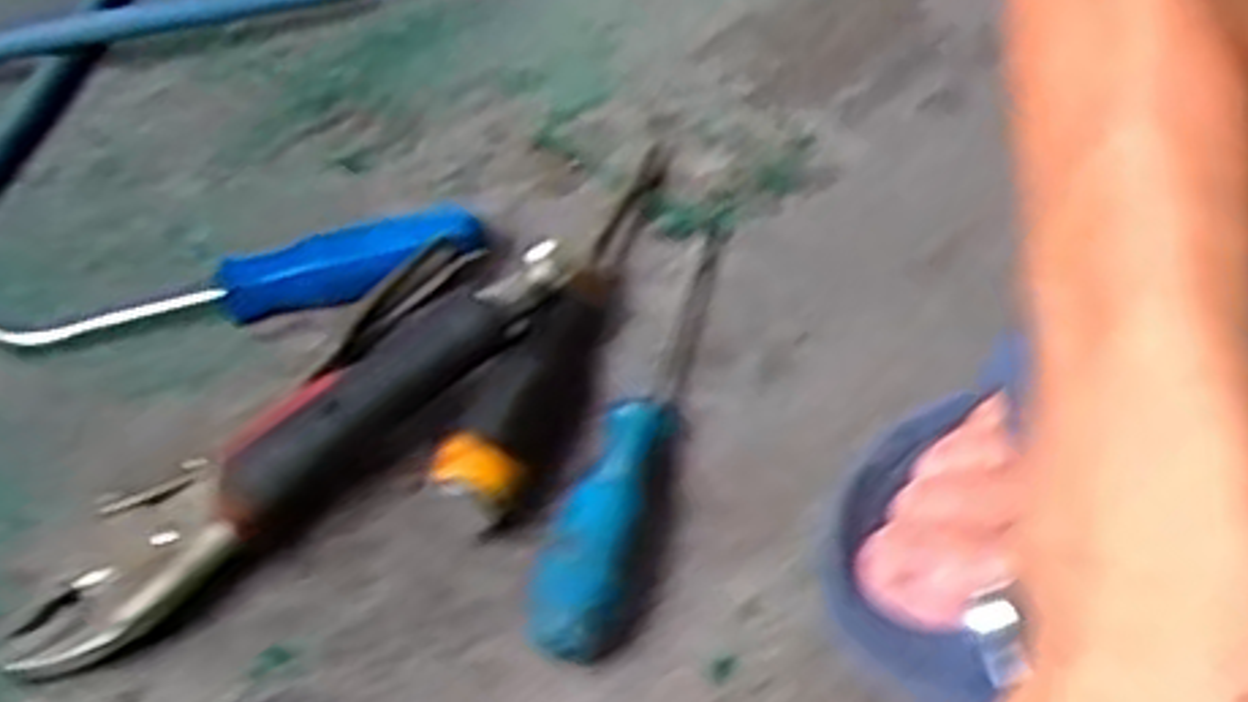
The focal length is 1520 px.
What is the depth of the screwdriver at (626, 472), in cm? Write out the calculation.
Edge pixels: (712, 231), (570, 663)
True span across the line of sight ≈ 15.3 cm
Apparent span = √((712 − 570)² + (663 − 231)²) = 455 px
Depth = focal length × true span / apparent span = 1520 × 15.3 / 455 = 51.1 cm
